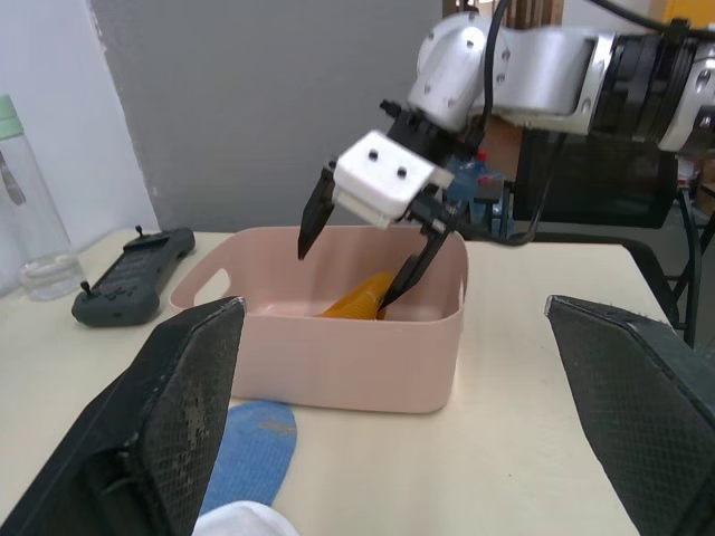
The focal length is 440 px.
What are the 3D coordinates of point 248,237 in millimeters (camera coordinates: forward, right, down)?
(462, -113, -31)

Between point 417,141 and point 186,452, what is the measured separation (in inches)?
10.28

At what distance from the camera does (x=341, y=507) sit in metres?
0.282

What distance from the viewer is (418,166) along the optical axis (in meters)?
0.264

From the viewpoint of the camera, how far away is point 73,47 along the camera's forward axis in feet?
2.213

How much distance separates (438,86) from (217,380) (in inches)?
10.05

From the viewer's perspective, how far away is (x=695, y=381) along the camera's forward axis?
6.1 centimetres

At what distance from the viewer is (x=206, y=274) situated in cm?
41.3

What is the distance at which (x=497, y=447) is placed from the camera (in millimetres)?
312

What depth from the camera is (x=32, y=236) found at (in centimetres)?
55.6

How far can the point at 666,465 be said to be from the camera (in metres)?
0.063

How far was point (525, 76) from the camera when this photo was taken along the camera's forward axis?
26.7 centimetres

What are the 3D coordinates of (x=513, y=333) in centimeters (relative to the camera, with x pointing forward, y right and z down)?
(42.1, 14.9, 6.3)

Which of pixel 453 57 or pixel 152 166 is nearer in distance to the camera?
pixel 453 57

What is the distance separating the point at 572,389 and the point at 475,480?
0.761 ft

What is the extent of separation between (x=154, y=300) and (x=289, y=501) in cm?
30.3

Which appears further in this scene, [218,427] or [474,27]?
[474,27]

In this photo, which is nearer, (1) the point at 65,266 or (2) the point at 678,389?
(2) the point at 678,389

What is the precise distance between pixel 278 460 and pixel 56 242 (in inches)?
18.32

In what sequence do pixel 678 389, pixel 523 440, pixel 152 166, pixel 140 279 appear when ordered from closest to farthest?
pixel 678 389
pixel 523 440
pixel 140 279
pixel 152 166

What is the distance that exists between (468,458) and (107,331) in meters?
0.403

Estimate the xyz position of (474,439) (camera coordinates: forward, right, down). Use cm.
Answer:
(31.9, 8.5, 12.5)

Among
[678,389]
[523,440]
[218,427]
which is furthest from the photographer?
[523,440]
